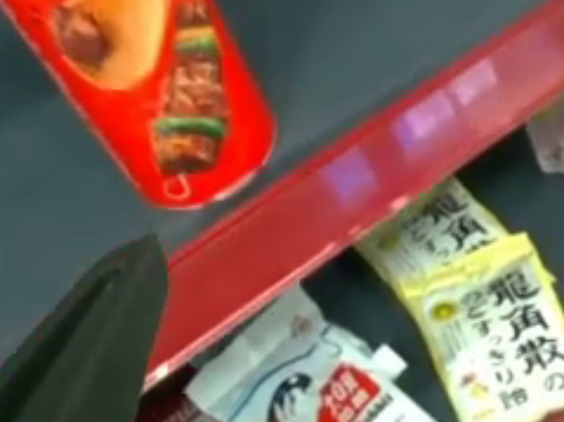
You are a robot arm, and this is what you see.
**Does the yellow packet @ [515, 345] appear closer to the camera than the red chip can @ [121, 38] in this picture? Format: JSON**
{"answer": false}

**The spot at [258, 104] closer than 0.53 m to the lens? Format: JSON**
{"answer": true}

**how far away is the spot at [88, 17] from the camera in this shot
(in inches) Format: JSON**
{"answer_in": 10.6}

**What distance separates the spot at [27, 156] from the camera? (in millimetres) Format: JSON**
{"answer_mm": 405}

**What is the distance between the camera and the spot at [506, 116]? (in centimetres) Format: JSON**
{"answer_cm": 35.6}

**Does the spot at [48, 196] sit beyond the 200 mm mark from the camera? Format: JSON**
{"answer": true}

